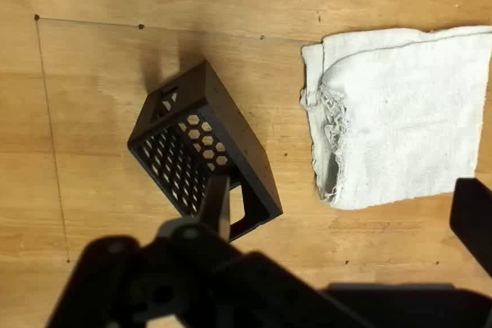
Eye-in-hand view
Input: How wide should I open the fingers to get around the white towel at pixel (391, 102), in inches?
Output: 8.6 in
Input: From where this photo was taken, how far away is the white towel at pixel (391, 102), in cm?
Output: 49.2 cm
